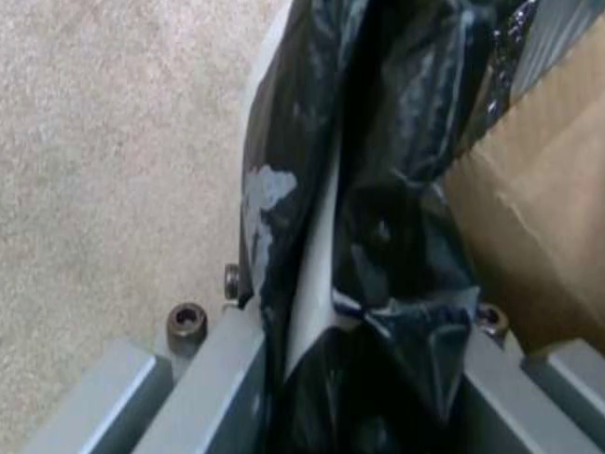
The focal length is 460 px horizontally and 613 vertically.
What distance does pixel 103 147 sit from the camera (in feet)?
1.294

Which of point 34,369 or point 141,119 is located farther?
point 141,119

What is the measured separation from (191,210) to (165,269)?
0.182ft

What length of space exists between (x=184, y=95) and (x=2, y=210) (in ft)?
0.650

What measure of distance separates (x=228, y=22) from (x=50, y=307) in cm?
31.2

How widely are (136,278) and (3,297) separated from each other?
0.365 feet

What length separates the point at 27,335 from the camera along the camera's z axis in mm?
338

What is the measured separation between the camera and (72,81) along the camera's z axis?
0.376 metres

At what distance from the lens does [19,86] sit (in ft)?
1.128

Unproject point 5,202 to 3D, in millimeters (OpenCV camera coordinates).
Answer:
(-229, -13, 331)

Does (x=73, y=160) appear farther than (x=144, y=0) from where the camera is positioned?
No

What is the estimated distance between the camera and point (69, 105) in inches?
14.68

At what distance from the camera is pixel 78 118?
0.378m

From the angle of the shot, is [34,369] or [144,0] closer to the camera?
[34,369]

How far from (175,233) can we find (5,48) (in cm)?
19.2

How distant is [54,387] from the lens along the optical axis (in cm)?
35.0

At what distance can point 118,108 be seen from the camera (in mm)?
408

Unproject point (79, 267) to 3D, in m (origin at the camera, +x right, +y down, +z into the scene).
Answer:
(-0.188, 0.026, 0.372)

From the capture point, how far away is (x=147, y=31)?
1.441 ft

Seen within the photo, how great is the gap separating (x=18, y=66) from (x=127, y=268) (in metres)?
0.156

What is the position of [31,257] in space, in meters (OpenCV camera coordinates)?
(-0.214, 0.019, 0.343)
